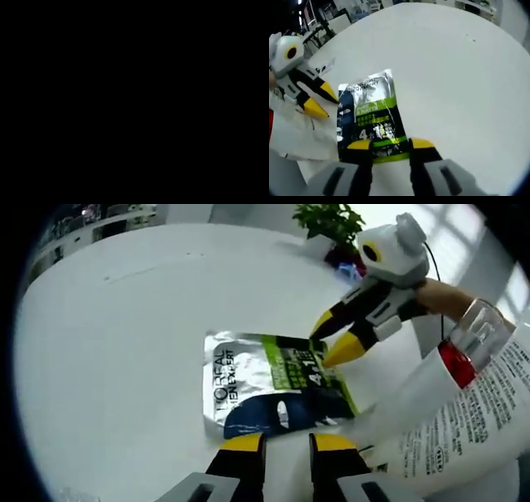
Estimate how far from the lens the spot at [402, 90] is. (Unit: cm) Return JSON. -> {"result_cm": 16.4}
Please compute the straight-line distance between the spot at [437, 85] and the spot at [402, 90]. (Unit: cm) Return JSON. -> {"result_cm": 5.9}
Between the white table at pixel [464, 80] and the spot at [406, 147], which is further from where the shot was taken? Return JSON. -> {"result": "white table at pixel [464, 80]"}
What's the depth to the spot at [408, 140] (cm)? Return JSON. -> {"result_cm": 12.4}
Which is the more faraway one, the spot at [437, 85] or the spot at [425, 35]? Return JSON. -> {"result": "spot at [425, 35]"}
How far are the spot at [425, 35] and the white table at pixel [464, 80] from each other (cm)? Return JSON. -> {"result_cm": 17.7}
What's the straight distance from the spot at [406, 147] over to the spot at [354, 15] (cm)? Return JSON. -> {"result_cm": 409.0}
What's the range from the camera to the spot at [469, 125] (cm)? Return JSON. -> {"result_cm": 11.7}
